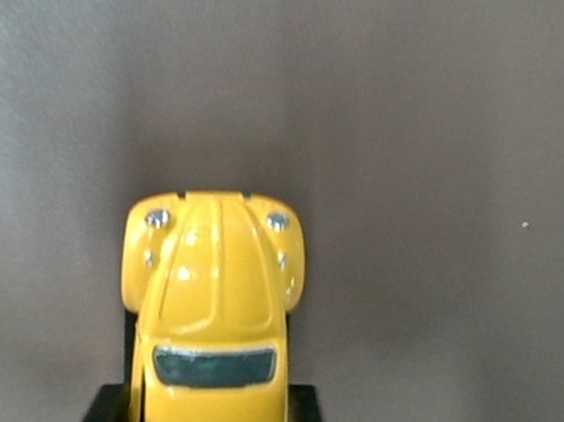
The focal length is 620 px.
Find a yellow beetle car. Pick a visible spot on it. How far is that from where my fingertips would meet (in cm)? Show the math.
Where the fingertips would meet: pixel (207, 417), depth ≈ 16.4 cm
Yellow beetle car: pixel (214, 259), depth ≈ 14.4 cm
Ahead = object depth - fingertip depth = 14.4 - 16.4 = -2.0 cm
Right of the fingertips ≈ 0.3 cm
Down from the fingertips ≈ -4.4 cm
Distance = sqrt(ahead^2 + right^2 + down^2) = sqrt((-2.0)^2 + 0.3^2 + (-4.4)^2) = 4.8 cm
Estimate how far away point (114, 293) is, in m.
0.172
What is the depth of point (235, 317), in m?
0.141
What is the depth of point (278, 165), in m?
0.173
